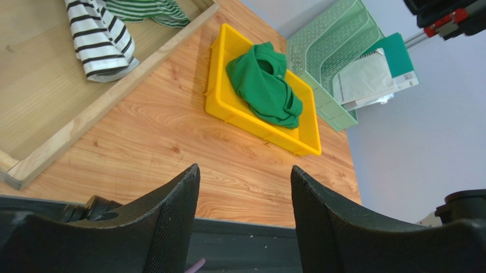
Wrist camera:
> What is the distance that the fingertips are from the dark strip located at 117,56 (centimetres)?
It's 33.6 cm.
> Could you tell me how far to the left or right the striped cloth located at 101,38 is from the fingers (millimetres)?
For the striped cloth located at 101,38: 210 mm left.
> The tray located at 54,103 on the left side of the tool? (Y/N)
Y.
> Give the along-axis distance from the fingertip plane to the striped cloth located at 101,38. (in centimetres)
Estimated 25.4 cm.
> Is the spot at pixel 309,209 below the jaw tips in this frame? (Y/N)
Y.
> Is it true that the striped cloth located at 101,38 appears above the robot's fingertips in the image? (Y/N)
Y.
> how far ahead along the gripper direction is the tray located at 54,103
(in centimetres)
Approx. 17.5 cm.
